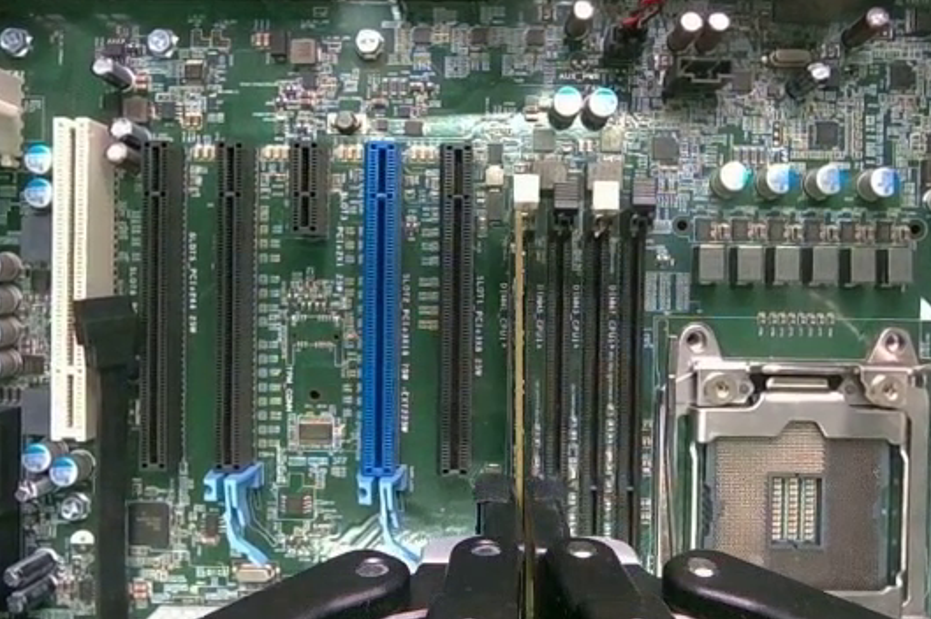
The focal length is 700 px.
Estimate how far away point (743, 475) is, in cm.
19.2
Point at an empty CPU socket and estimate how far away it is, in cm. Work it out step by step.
Location: (799, 491)
Opposite edges: (692, 468), (926, 474)
Size in pixels = √((926 - 692)² + (474 - 468)²) = 234 px
Actual size ≈ 6.6 cm
Distance from the camera = focal length · actual size / size in pixels = 700 · 6.6 / 234 = 19.7 cm
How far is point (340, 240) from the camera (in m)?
0.195
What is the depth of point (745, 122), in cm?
19.4
